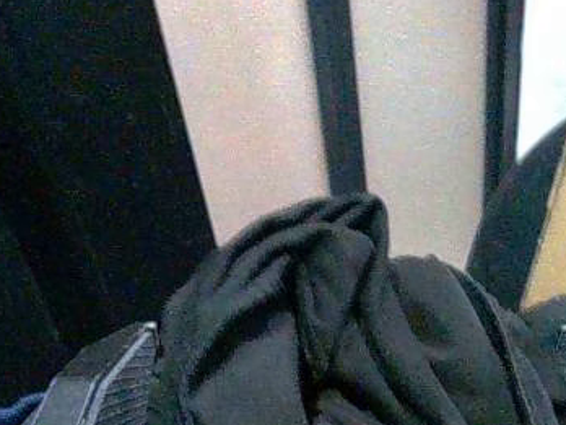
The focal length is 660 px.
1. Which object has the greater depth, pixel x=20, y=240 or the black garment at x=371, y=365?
pixel x=20, y=240
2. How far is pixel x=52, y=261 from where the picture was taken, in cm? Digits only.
39.7
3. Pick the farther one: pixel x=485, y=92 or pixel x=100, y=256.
pixel x=485, y=92
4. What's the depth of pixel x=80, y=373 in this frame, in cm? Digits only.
8.8
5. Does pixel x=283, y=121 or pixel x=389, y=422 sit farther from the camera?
pixel x=283, y=121
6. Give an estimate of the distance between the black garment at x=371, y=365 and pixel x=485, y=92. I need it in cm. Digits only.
83.2
